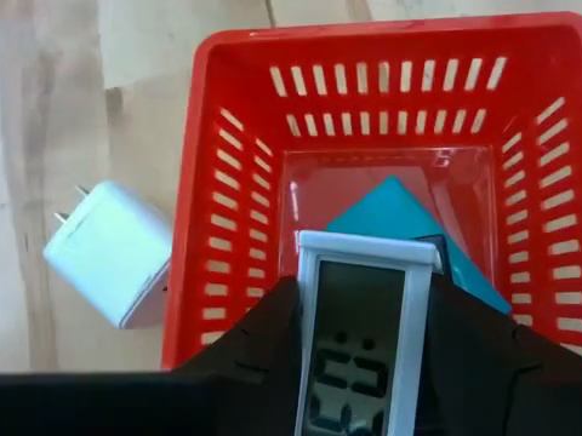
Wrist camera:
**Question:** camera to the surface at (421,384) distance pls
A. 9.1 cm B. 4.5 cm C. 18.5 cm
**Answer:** A. 9.1 cm

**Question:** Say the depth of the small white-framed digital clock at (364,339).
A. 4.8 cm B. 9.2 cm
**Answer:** B. 9.2 cm

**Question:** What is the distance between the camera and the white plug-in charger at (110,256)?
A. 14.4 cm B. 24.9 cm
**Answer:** A. 14.4 cm

